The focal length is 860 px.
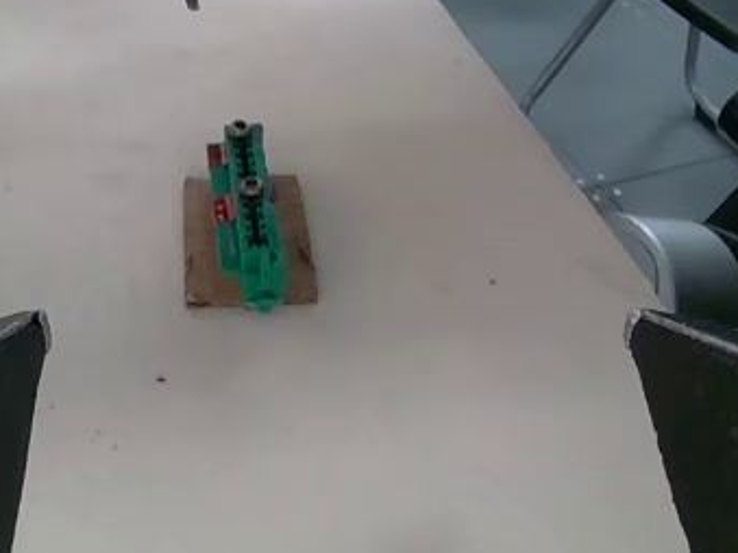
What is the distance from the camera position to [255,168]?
0.19 metres

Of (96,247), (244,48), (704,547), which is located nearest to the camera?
(704,547)

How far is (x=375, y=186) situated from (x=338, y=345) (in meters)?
0.05

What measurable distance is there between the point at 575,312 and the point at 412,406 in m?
0.04

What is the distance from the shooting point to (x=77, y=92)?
0.726 ft

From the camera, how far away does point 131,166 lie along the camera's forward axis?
0.20m

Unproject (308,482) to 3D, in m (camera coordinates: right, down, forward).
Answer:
(-0.011, 0.036, 0.148)

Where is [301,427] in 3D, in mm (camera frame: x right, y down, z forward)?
(-13, 28, 156)

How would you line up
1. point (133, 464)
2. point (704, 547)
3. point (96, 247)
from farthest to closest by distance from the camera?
point (96, 247) → point (133, 464) → point (704, 547)

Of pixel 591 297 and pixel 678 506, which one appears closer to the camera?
pixel 678 506

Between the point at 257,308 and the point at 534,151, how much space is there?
9.2 cm

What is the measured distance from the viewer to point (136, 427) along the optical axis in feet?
0.50

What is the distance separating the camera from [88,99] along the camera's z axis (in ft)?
0.72

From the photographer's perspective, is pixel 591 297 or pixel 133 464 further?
pixel 591 297

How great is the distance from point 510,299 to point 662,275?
0.18 meters

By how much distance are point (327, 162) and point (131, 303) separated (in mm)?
65

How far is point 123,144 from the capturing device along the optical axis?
0.683 feet

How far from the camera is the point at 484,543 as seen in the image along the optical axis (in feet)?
0.47

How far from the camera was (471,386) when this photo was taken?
16.7 cm

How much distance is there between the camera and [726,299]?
0.35 meters

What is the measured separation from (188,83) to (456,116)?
7.3cm

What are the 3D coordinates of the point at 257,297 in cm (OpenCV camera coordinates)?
(-2.3, 0.4, 17.1)
